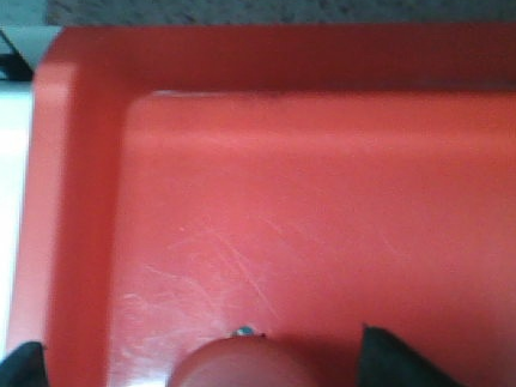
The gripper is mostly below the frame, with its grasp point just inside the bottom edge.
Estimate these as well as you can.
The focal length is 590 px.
### Forward gap along the gripper's axis between gripper tips and the red tray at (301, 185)?
Options: 0.02 m | 0.10 m | 0.05 m
0.10 m

### Does aligning the hand with the red tray involve moving right?
Options: No | Yes
Yes

